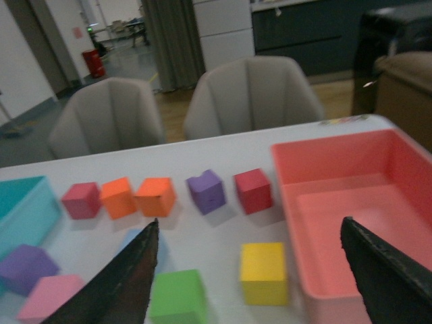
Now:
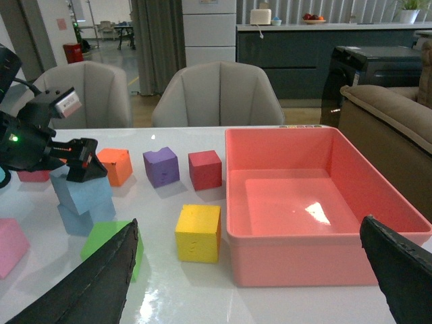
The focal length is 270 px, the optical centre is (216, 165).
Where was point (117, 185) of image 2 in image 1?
[165, 216]
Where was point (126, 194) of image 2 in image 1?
[176, 226]
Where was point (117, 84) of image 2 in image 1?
[143, 97]
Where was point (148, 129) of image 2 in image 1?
[183, 144]
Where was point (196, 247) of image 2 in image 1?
[264, 293]
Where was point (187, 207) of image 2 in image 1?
[248, 247]
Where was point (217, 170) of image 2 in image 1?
[266, 191]
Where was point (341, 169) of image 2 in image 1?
[406, 177]
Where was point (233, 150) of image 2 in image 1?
[280, 165]
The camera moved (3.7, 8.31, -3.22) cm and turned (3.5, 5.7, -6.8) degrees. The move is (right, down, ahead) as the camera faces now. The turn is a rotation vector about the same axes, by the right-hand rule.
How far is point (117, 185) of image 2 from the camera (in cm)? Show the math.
In image 1: (165, 216)
Lens distortion: small
Without the rotation = (165, 216) rotated by (-3.5, -5.7, 6.8) degrees = (129, 226)
Shift in y = 226 − 185 = 41 px
Pixels from centre = 226 − 165 = 61 px
Depth = (focal length × move down − pixels from centre × move ahead) / shift = (270 × 8.31 − 61 × (-3.22)) / 41 = (2243.7 − (-196.42)) / 41 = 2440.12 / 41 = 59.5 cm
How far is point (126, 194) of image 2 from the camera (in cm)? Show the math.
In image 1: (176, 226)
Lens distortion: small
Without the rotation = (176, 226) rotated by (-3.5, -5.7, 6.8) degrees = (139, 238)
Shift in y = 238 − 194 = 44 px
Pixels from centre = 238 − 165 = 73 px
Depth = (focal length × move down − pixels from centre × move ahead) / shift = (270 × 8.31 − 73 × (-3.22)) / 44 = (2243.7 − (-235.06)) / 44 = 2478.76 / 44 = 56.3 cm
